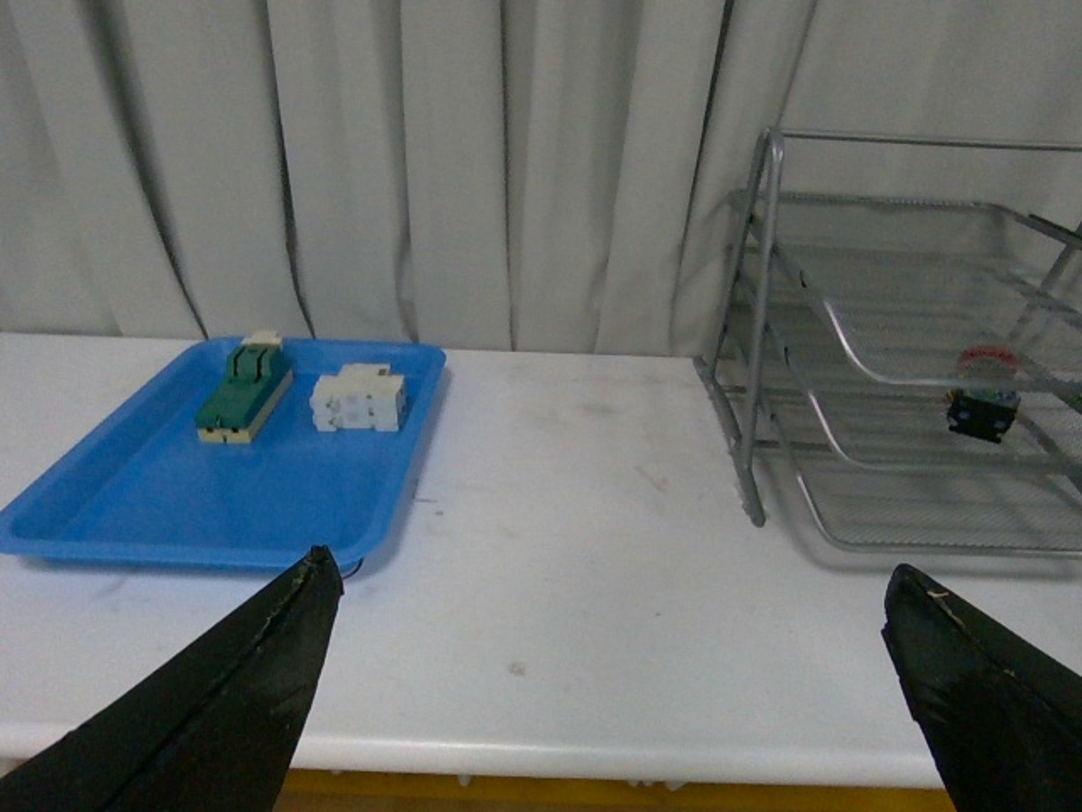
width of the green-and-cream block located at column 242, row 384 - 2.1 inches.
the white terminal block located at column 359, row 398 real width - 3.2 inches.
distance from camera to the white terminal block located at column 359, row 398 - 23.4 inches.
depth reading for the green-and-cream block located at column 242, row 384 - 24.0 inches.
